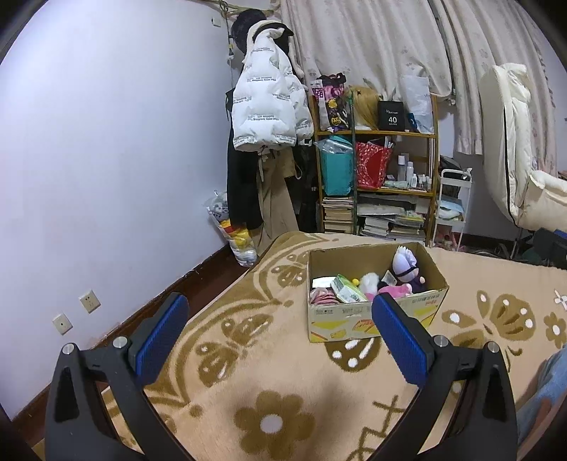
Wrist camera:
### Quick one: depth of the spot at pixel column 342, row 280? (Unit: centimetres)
Approx. 34.1 cm

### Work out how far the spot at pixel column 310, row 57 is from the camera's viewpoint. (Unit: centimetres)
Approx. 106.8 cm

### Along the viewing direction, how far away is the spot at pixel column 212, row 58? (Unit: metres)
Approx. 1.072 m

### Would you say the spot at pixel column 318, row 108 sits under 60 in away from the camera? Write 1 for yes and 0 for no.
1

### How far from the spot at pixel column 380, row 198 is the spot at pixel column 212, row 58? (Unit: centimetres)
Approx. 142.7 cm

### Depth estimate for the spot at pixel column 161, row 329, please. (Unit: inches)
Approx. 2.9 in

